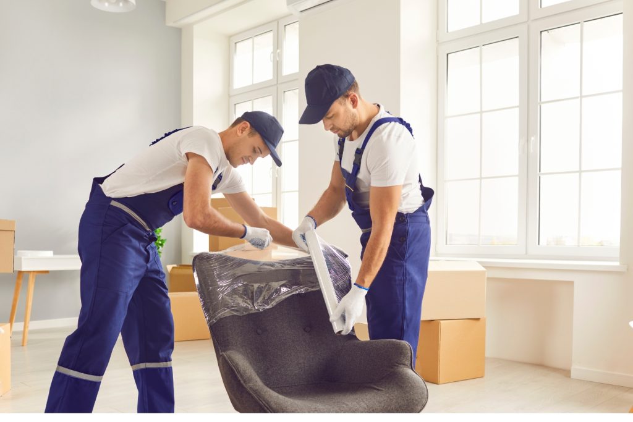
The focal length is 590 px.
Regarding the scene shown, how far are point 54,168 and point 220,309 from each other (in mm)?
3843

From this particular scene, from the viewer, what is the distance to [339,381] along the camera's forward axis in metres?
1.74

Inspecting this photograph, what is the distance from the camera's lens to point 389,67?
3838 mm

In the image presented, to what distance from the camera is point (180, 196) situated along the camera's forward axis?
2020 millimetres

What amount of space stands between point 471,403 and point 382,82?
2.14m

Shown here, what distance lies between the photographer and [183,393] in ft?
9.27

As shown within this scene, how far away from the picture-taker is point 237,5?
17.0 ft

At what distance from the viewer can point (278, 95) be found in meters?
5.33

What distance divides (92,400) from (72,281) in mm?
3547

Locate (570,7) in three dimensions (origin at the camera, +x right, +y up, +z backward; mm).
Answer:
(1477, 1183, -3436)

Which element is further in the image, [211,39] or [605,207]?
[211,39]

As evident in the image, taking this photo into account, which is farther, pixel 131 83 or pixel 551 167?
pixel 131 83

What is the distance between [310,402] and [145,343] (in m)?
0.78

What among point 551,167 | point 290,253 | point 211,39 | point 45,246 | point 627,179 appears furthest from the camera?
point 211,39

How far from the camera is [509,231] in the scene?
370 cm

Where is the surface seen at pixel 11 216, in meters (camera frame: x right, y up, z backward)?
(-2.46, -0.04, -4.75)

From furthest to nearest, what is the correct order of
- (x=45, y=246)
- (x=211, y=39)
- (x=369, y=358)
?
(x=211, y=39)
(x=45, y=246)
(x=369, y=358)

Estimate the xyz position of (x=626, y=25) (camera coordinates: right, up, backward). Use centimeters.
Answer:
(158, 94, -301)

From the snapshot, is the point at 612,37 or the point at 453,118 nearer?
the point at 612,37

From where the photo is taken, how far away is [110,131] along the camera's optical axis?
17.5ft

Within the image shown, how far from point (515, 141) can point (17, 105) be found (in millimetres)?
3864

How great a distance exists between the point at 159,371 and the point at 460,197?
2527 mm

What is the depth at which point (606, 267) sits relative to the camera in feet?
9.88
